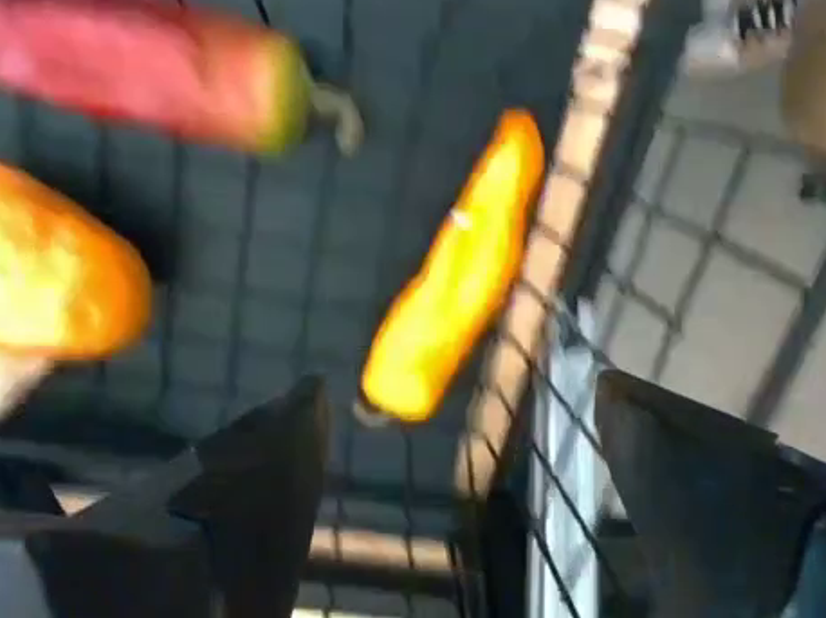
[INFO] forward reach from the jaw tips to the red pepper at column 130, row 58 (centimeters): 10.2
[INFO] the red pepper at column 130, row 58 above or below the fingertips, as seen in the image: above
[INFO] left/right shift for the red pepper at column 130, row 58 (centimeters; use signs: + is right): -9.8
